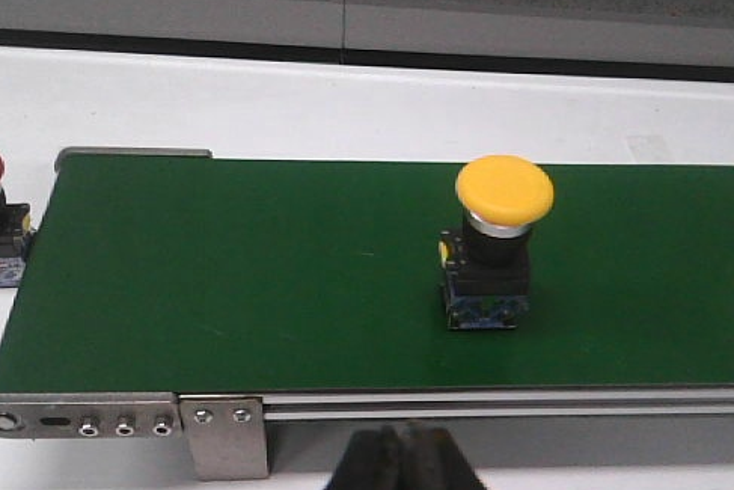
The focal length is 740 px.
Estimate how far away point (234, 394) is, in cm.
30.5
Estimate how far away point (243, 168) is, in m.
0.395
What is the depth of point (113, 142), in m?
0.505
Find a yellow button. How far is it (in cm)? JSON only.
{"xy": [507, 190], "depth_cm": 28.8}
